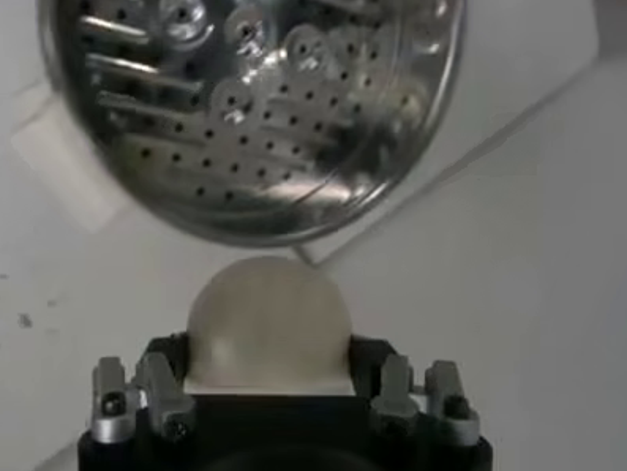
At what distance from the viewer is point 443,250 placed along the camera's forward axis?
0.613 m

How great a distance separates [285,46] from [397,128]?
0.111m

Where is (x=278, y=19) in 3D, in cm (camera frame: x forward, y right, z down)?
(40.2, -2.8, -16.9)

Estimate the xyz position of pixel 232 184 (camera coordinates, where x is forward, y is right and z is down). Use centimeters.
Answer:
(42.3, -6.8, -4.2)

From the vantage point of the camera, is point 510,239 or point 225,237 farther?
point 510,239

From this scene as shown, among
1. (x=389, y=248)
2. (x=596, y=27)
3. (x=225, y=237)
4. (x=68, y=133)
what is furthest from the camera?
(x=596, y=27)

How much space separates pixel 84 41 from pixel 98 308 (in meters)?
0.305

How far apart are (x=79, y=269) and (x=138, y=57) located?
0.259m

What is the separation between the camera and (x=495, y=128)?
75.3 centimetres

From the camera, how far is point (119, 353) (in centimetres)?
56.8

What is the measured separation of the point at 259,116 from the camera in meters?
0.417

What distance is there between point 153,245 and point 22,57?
0.748ft

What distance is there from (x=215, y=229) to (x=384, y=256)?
0.323 meters

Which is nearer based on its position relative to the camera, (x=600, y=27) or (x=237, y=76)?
(x=237, y=76)

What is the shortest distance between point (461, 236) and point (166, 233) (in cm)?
33.7

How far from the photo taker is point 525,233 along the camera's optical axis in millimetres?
602

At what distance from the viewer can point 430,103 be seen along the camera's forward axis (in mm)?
403

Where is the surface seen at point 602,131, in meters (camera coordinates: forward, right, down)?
(0.690, 0.354, -0.129)

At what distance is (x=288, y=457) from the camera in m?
0.136

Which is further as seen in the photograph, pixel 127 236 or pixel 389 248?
pixel 389 248

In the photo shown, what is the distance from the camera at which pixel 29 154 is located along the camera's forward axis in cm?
46.4

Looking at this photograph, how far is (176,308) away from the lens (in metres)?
0.589

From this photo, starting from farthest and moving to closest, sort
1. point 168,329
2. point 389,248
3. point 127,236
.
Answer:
1. point 389,248
2. point 168,329
3. point 127,236
